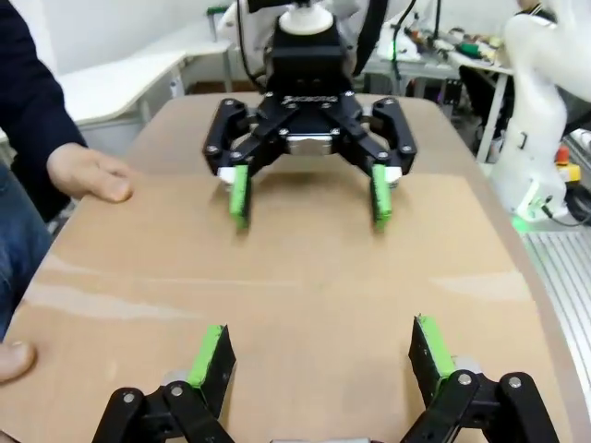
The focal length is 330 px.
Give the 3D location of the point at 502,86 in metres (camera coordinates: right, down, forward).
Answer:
(1.064, -0.721, 1.384)

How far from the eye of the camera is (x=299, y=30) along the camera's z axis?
0.218 metres

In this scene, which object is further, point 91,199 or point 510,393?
point 91,199

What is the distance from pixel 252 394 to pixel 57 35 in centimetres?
193.0

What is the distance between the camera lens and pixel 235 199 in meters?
0.212

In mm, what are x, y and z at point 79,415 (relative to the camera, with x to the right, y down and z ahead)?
(-106, 93, 121)

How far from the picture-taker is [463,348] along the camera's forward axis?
5.64 inches

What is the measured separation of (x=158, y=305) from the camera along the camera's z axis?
0.181m

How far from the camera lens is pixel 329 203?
0.831 ft

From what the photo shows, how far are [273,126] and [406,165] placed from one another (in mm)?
100

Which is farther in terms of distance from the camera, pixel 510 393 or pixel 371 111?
pixel 371 111

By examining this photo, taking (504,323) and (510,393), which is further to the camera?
(504,323)

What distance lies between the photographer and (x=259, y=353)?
15.6cm

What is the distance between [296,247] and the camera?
0.218 meters

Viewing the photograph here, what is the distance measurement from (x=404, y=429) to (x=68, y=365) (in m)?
0.175

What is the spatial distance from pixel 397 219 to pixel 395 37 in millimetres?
1493

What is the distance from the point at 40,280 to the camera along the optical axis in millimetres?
192

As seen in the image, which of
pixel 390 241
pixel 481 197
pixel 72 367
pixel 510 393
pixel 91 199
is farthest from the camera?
pixel 481 197

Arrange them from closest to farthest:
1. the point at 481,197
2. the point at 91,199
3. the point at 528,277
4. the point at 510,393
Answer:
1. the point at 510,393
2. the point at 91,199
3. the point at 528,277
4. the point at 481,197

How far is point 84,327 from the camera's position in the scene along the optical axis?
16.7 centimetres

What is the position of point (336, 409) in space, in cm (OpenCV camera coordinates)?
(1.7, 7.7, 12.6)

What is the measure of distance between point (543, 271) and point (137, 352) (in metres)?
0.617

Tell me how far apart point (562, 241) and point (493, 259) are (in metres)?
0.522
